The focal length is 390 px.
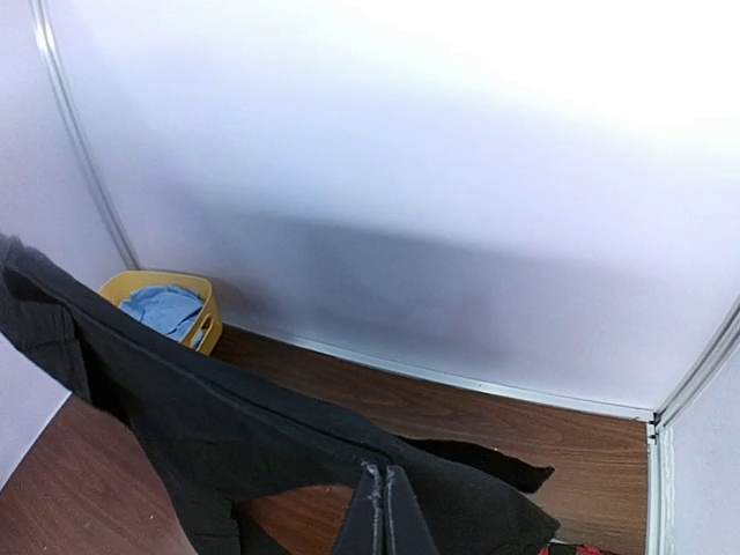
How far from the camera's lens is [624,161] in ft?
1.164

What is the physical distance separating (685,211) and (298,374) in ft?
2.142

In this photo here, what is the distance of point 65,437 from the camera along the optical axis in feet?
1.873

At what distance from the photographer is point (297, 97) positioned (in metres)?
0.451

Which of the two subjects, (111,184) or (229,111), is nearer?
(229,111)

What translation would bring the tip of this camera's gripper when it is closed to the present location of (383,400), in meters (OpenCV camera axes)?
(0.011, 0.156, 0.545)

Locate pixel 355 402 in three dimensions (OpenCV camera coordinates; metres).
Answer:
(-0.034, 0.214, 0.636)

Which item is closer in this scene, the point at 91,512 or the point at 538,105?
the point at 538,105

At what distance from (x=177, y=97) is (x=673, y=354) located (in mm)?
857

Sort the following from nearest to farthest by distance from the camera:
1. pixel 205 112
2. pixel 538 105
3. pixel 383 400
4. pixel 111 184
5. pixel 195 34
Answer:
pixel 538 105, pixel 195 34, pixel 205 112, pixel 383 400, pixel 111 184

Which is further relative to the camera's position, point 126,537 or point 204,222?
point 204,222

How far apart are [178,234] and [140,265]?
249 millimetres

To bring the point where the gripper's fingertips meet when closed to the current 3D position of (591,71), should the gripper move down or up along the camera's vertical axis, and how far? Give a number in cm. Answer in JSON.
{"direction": "up", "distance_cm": 25.8}

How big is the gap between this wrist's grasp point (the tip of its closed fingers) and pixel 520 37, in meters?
0.395

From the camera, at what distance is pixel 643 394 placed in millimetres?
542

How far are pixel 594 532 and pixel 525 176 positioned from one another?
502 millimetres

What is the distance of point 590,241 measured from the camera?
42.9 centimetres

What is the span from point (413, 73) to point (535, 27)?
0.141m

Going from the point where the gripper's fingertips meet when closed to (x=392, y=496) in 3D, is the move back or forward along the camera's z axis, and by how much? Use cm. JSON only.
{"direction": "back", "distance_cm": 1.8}

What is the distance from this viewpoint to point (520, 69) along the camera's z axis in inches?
13.48

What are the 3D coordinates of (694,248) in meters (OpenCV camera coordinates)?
(0.392, -0.034, 0.372)

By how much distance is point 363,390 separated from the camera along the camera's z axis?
657 millimetres

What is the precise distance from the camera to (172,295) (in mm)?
760

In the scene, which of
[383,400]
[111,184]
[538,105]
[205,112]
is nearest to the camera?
[538,105]

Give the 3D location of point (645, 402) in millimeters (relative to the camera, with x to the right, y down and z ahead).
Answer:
(474, 224, 551)

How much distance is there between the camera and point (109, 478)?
0.517 m

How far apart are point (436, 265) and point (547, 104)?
26.4cm
